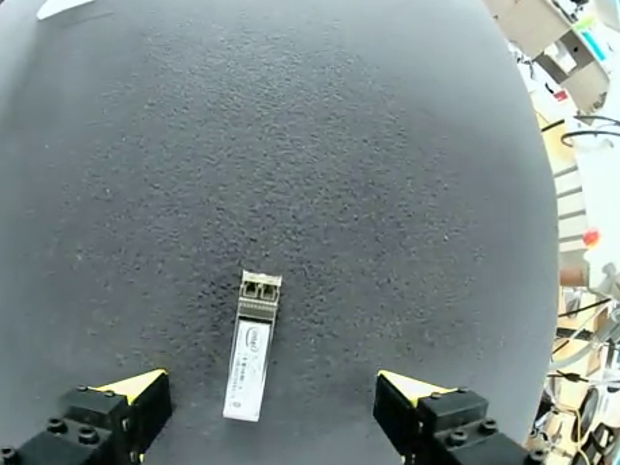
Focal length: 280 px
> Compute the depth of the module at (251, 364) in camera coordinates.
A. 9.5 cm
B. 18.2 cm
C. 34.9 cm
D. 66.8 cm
A
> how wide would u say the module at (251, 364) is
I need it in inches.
0.5 in
